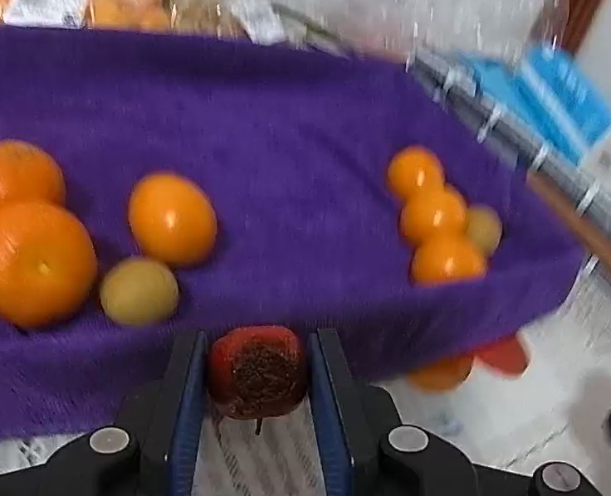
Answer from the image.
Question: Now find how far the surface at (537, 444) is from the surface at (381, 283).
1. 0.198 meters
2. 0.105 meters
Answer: 2.

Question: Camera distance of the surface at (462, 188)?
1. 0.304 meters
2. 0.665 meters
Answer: 1.

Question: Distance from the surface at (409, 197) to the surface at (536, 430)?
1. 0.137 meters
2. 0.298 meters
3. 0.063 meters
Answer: 1.

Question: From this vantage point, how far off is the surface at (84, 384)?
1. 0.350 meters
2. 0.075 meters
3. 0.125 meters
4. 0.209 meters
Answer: 3.

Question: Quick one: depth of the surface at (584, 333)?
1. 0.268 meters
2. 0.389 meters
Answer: 1.

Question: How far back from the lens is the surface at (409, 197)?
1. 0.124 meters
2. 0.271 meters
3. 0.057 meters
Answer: 2.

